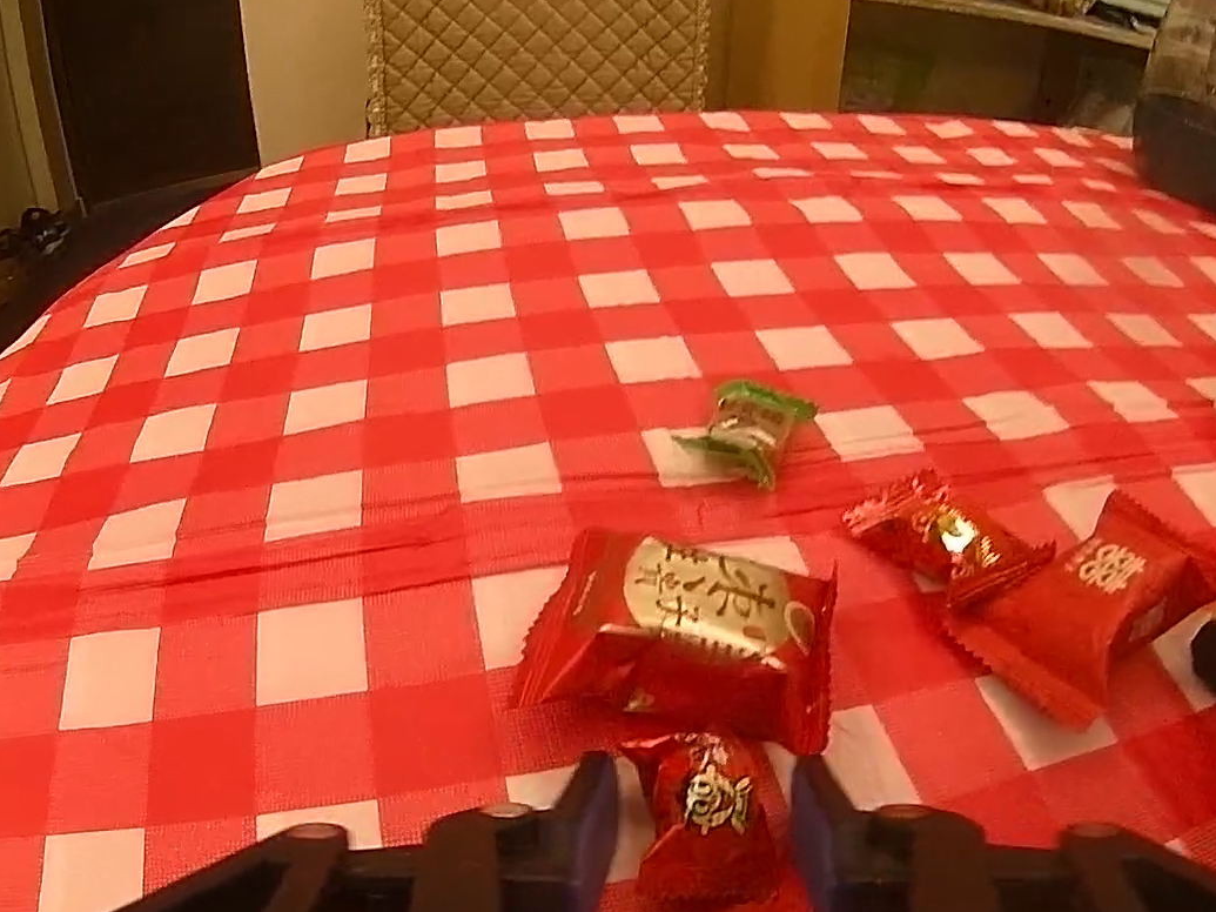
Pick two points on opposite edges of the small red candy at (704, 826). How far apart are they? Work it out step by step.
Actual size ≈ 3.1 cm
Endpoints: (693, 733), (713, 900)
Size in the image = √((713 - 693)² + (900 - 733)²) = 168 px
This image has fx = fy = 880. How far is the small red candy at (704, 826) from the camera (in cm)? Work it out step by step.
Depth = focal length · actual size / size in the image = 880 · 3.1 / 168 = 16.2 cm
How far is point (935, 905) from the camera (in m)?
0.079
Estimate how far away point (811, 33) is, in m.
0.921
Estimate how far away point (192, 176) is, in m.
2.338
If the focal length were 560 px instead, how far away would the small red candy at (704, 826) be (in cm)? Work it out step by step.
Depth = focal length · actual size / size in the image = 560 · 3.1 / 168 = 10.3 cm
